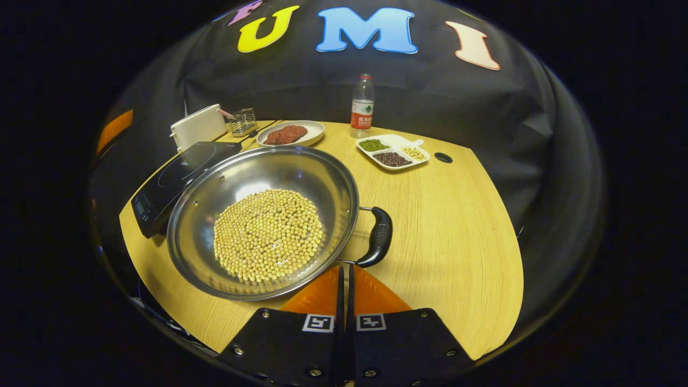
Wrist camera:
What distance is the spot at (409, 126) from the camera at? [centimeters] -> 51.5cm
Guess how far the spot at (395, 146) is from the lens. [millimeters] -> 420mm
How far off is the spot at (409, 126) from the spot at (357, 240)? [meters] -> 0.492m
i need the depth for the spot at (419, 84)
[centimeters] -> 39.2cm
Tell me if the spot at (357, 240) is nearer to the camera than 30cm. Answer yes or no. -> yes
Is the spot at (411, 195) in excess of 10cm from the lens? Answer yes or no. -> yes
